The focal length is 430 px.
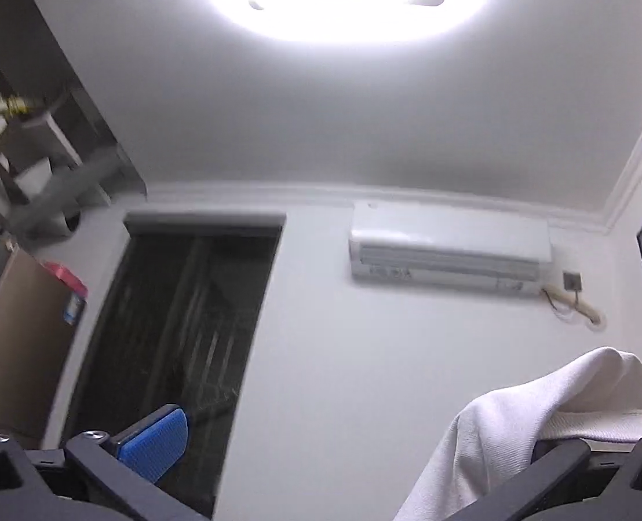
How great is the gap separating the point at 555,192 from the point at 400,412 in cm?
111.4

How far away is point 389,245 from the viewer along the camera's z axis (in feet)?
5.444

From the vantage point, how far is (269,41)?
131.5 cm

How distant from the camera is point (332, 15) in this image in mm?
1181

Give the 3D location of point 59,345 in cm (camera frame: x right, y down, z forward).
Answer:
(-128.2, 38.6, 182.1)

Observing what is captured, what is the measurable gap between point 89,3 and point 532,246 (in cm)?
191.0

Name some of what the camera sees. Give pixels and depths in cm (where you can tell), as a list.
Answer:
- wall air conditioner (449,250): 161.0 cm
- white garment (516,435)
- dark doorway (174,354): 191.2 cm
- brown cabinet (12,342): 152.9 cm

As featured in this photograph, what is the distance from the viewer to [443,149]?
62.95 inches

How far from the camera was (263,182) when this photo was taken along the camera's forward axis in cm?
195.9

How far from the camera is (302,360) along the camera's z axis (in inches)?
66.26

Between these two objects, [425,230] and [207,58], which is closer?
[207,58]

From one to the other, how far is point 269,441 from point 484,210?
1283 mm

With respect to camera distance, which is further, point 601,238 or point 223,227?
point 223,227

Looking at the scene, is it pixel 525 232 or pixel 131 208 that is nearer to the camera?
pixel 525 232

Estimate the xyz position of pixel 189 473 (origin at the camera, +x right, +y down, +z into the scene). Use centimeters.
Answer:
(-55.0, 86.9, 158.8)

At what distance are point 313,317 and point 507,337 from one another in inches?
31.22

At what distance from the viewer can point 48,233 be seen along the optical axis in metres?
2.156

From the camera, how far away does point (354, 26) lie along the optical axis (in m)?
1.203
